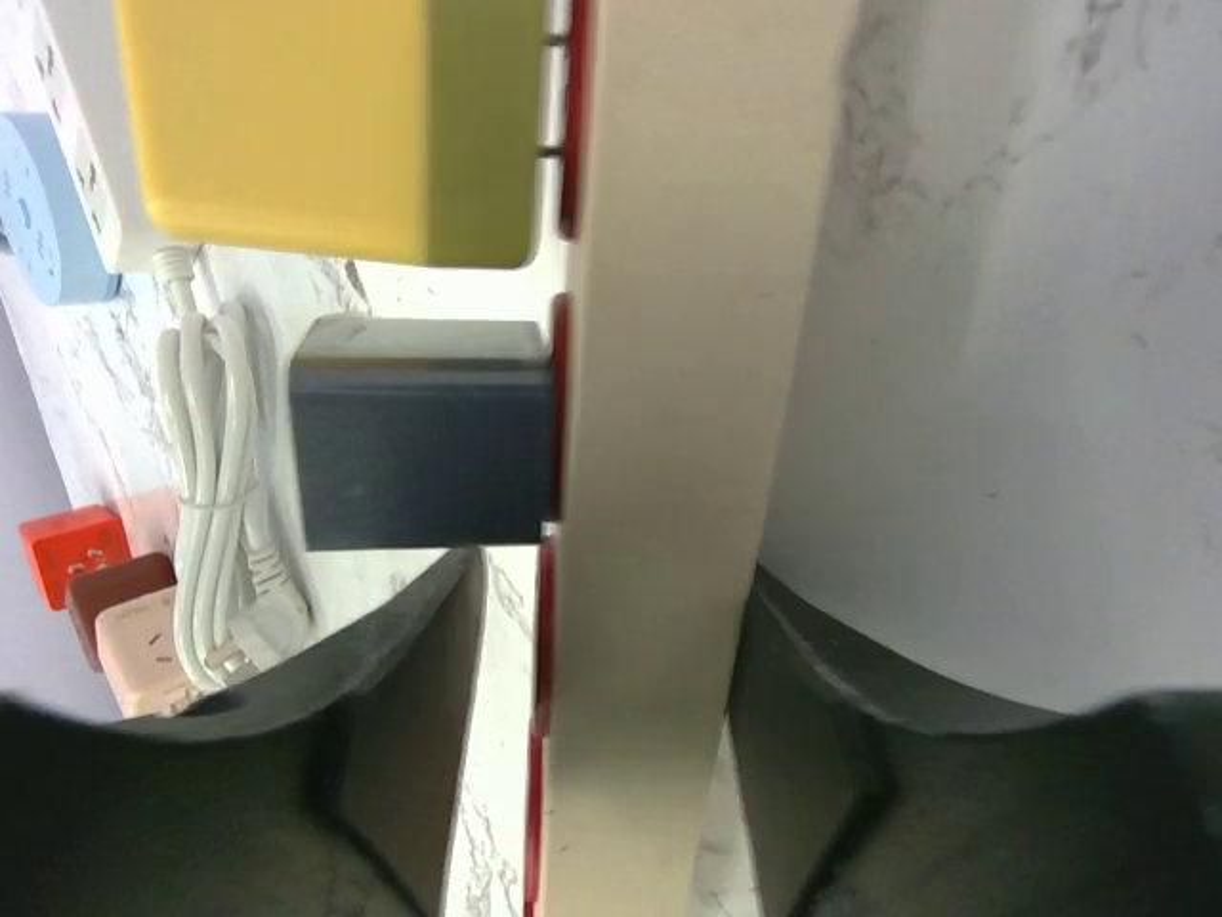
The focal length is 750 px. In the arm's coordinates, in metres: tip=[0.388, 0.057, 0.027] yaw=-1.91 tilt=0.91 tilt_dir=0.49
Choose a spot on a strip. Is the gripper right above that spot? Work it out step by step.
Strip: pixel (669, 478)
Where the gripper would land: (664, 534)
Gap right in the image ≈ 0.035 m
Gap up in the image ≈ 0.030 m
Image right, in the arm's axes = (cos(yaw), sin(yaw)) = (cos(-1.91), sin(-1.91)) = (-0.333, -0.943)
Image up, in the arm's axes = (-sin(yaw), cos(yaw)) = (0.943, -0.333)
Move = gap right · image right + gap up · image up = 0.035 · (-0.333, -0.943) + 0.030 · (0.943, -0.333) = (0.017, -0.043) m
New position = tip + move = (0.388, 0.057) + (0.017, -0.043) = (0.405, 0.014) m
Distance to move = √(0.017² + (-0.043)²) = 0.046 m
Lined up (within 0.02 m)? 0.046 ≥ 0.02, so no
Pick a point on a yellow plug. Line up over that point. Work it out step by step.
Yellow plug: pixel (325, 125)
Where the gripper would land: (664, 534)
Gap right in the image ≈ 0.008 m (measured parallel to the ground, though from here the point appears left of the landing spot)
Gap up in the image ≈ 0.075 m
Image right, in the arm's axes = (cos(yaw), sin(yaw)) = (cos(-1.91), sin(-1.91)) = (-0.333, -0.943)
Image up, in the arm's axes = (-sin(yaw), cos(yaw)) = (0.943, -0.333)
Move = gap right · image right + gap up · image up = 0.008 · (-0.333, -0.943) + 0.075 · (0.943, -0.333) = (0.068, -0.033) m
New position = tip + move = (0.388, 0.057) + (0.068, -0.033) = (0.456, 0.024) m
Distance to move = √(0.068² + (-0.033)²) = 0.076 m
Lined up before the move (within 0.02 m)? 0.076 ≥ 0.02, so no
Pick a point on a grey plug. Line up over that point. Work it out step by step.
Grey plug: pixel (421, 430)
Where the gripper would land: (664, 534)
Gap right in the image ≈ 0.013 m (measured parallel to the ground, though from here the point appears left of the landing spot)
Gap up in the image ≈ 0.038 m
Image right, in the arm's axes = (cos(yaw), sin(yaw)) = (cos(-1.91), sin(-1.91)) = (-0.333, -0.943)
Image up, in the arm's axes = (-sin(yaw), cos(yaw)) = (0.943, -0.333)
Move = gap right · image right + gap up · image up = 0.013 · (-0.333, -0.943) + 0.038 · (0.943, -0.333) = (0.032, -0.025) m
New position = tip + move = (0.388, 0.057) + (0.032, -0.025) = (0.420, 0.032) m
Distance to move = √(0.032² + (-0.025)²) = 0.041 m
Lined up before the move (within 0.02 m)? 0.041 ≥ 0.02, so no
